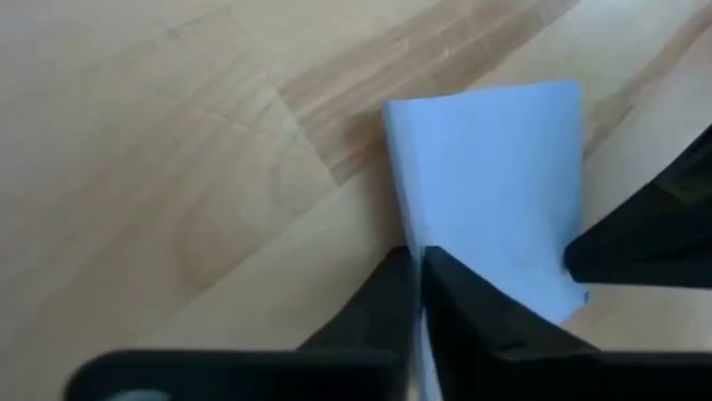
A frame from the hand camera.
- depth of the surface at (79,353): 7.9 centimeters.
- the surface at (417,29) range from camera: 11.1 centimeters.
- depth reading for the surface at (494,21): 12.4 centimeters.
- Euclidean the surface at (166,340)–the surface at (452,171): 7.7 centimeters.
